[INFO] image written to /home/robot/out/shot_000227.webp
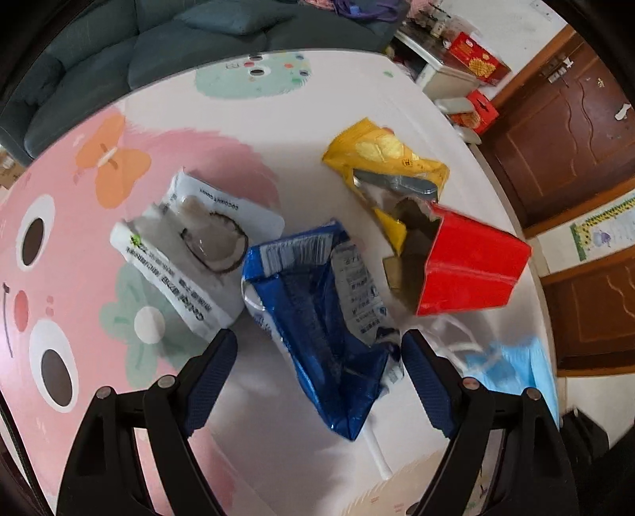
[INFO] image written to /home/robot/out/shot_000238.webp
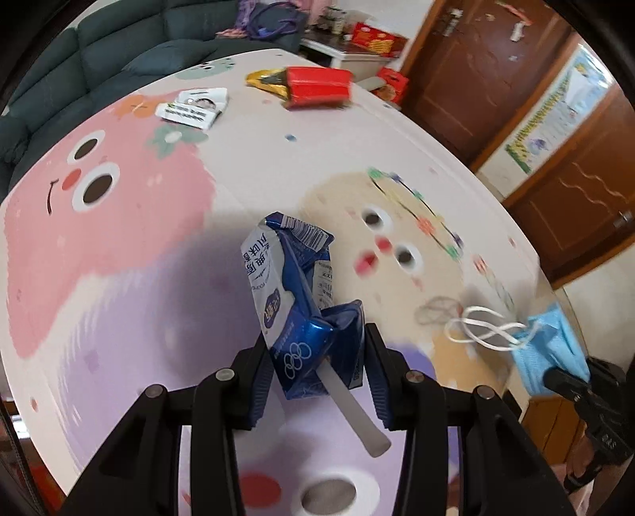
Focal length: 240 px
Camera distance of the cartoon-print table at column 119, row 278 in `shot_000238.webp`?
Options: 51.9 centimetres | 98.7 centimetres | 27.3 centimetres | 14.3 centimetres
14.3 centimetres
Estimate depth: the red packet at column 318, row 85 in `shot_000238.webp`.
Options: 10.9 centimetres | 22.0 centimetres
22.0 centimetres
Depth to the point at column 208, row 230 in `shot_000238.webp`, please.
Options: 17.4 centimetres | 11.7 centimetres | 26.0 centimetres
17.4 centimetres
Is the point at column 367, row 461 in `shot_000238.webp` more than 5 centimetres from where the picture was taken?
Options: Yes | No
Yes
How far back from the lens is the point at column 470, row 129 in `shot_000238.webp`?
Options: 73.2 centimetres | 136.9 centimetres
136.9 centimetres
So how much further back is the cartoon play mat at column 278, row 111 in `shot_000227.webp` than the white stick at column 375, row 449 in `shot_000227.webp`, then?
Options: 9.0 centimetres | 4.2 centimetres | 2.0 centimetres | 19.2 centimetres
4.2 centimetres
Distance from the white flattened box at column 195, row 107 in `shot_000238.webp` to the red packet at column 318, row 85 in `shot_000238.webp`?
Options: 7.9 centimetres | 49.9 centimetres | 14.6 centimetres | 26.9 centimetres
14.6 centimetres
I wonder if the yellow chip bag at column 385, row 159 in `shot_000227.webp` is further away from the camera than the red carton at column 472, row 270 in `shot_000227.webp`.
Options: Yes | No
Yes
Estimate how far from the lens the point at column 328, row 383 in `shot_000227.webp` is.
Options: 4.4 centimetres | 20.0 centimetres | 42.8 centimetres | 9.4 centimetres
9.4 centimetres
